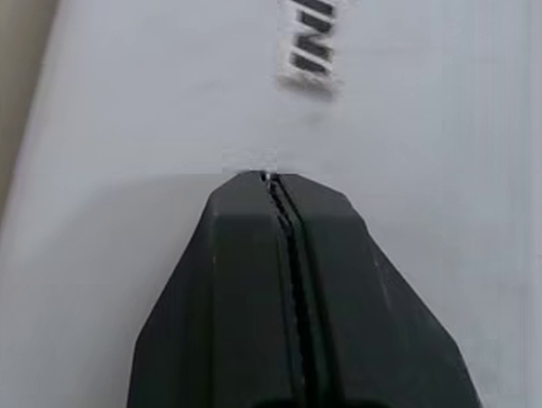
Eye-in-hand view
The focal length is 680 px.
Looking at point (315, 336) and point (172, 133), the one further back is point (172, 133).
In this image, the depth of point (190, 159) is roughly 9.8 cm.
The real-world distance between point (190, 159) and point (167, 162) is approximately 0.3 cm.
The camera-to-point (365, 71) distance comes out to 10.4 cm.
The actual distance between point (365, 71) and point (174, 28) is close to 3.0 cm.
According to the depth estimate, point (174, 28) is 10.3 cm from the camera.
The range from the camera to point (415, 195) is 10.1 cm.
